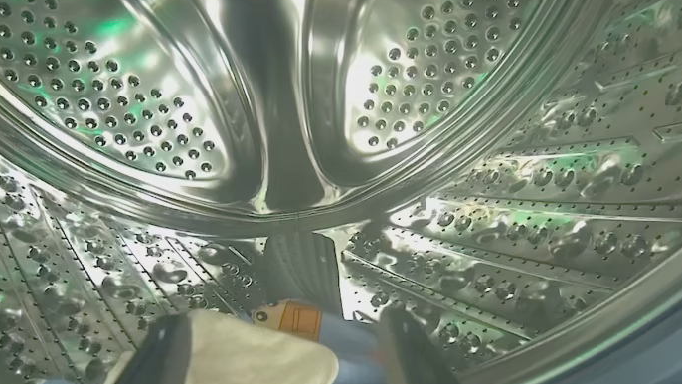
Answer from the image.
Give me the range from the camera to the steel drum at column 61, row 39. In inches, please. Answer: Looks like 14.0 inches.
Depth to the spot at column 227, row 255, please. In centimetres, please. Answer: It's 41.9 centimetres away.
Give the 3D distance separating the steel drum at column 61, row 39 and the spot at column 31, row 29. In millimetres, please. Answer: I get 21 millimetres.
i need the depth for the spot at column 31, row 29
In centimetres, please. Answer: I'd estimate 34.6 centimetres.
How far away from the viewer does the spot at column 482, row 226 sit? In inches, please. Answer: Close to 15.0 inches.
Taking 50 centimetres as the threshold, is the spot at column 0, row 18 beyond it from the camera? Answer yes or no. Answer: No.
